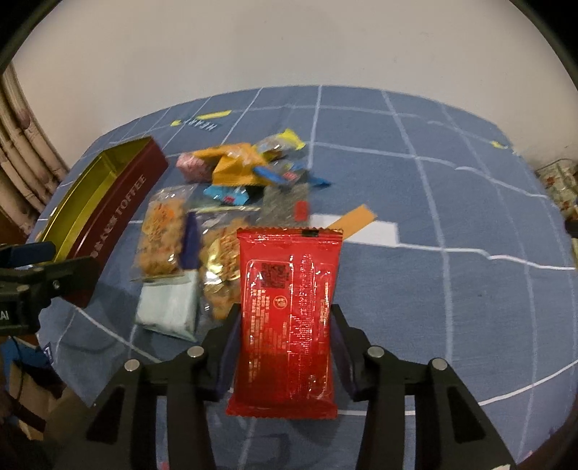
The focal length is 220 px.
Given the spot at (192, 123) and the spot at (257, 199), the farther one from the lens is the spot at (192, 123).
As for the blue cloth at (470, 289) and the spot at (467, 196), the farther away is the spot at (467, 196).
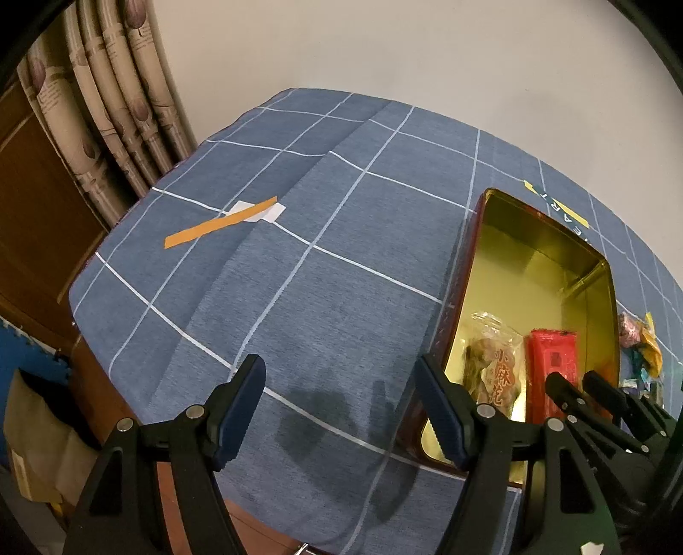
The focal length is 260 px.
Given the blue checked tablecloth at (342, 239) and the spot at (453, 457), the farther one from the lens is the blue checked tablecloth at (342, 239).
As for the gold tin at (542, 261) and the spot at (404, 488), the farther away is the gold tin at (542, 261).
